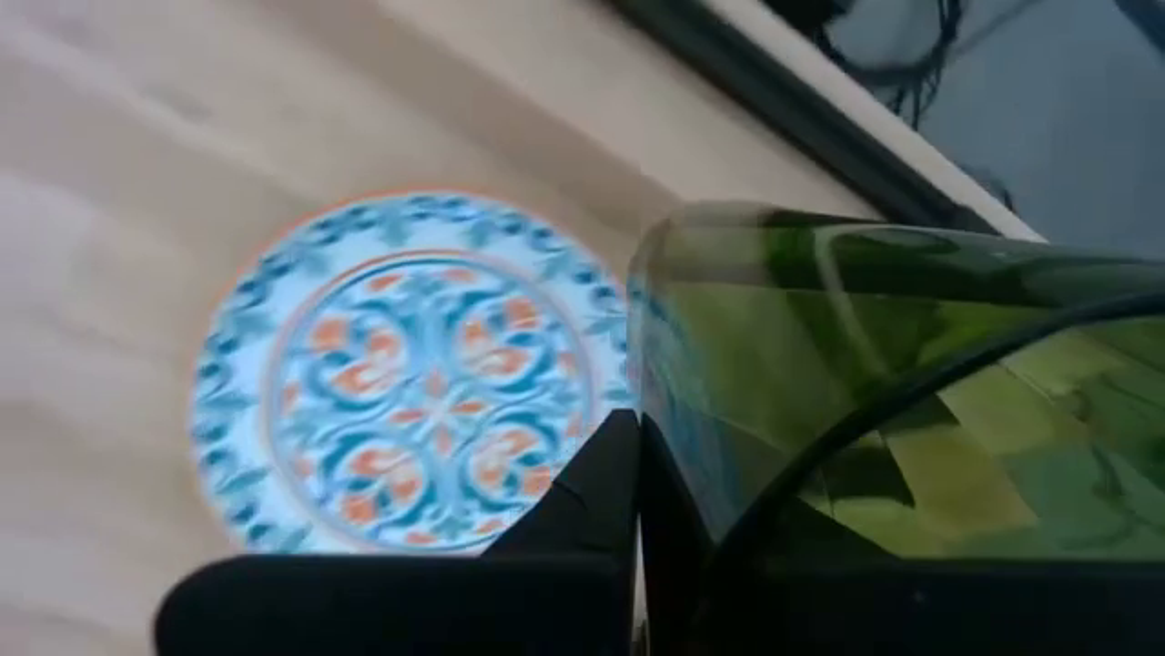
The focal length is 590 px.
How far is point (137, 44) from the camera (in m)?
0.222
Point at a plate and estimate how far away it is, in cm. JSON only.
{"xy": [410, 374], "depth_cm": 26.7}
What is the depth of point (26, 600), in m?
0.255
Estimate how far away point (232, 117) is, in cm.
23.4
